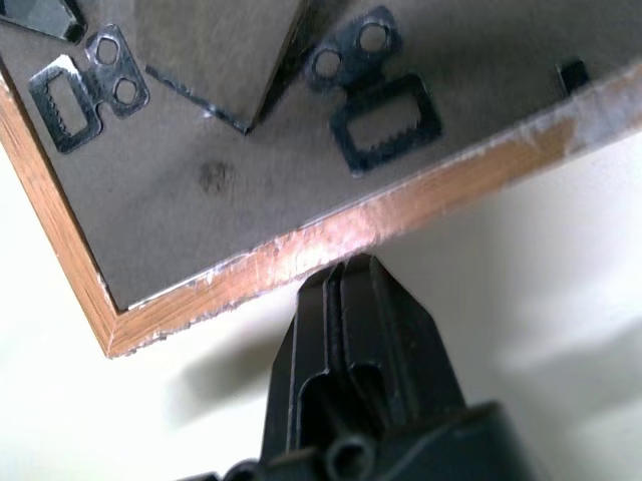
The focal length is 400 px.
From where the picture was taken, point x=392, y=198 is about 8.2 centimeters away.
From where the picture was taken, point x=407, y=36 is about 8.3 centimeters away.
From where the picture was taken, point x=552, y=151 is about 7.7 centimeters away.
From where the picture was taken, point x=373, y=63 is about 8.4 centimeters away.
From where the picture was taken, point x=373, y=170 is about 8.4 centimeters away.
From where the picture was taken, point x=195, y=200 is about 9.4 centimeters away.
